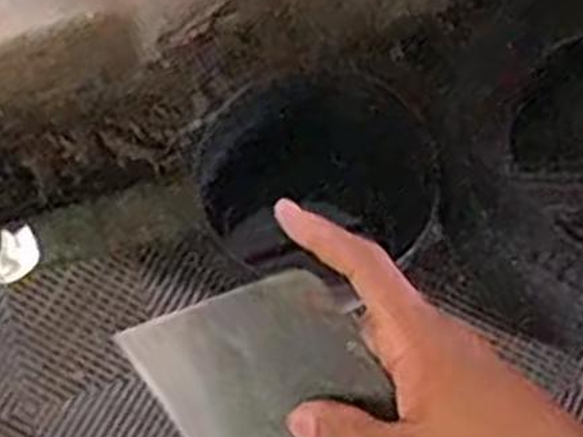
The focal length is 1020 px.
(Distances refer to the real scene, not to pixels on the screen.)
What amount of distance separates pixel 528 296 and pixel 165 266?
0.557 m

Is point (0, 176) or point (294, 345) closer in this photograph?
point (294, 345)

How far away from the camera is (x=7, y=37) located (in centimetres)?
156.7

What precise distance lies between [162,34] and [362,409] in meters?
1.280

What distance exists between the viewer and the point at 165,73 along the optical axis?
173.2cm

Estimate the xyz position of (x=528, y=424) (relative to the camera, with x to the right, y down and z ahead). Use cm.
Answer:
(9.6, 8.4, 41.2)

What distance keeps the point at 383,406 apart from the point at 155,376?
10.7 centimetres

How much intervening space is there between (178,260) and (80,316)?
172 mm

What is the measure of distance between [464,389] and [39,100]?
141.5cm

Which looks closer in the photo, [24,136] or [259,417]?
[259,417]

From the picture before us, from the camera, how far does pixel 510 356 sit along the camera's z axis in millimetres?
1572

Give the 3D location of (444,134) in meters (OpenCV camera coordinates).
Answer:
(0.247, -0.135, 1.648)

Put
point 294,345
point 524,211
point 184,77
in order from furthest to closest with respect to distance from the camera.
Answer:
1. point 184,77
2. point 524,211
3. point 294,345

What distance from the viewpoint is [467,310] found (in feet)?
5.268

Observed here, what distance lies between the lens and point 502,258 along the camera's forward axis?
1.544 m

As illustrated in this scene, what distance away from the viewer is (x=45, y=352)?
5.010 feet

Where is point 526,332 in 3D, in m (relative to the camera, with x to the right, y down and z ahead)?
(0.360, 0.175, 1.554)

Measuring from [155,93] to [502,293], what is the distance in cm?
68.0

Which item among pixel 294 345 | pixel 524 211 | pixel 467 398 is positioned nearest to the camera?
pixel 467 398

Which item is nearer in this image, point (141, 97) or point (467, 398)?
point (467, 398)

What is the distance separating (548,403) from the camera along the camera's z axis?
0.422m

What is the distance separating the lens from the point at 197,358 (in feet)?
1.544

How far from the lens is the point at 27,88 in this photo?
1676 millimetres
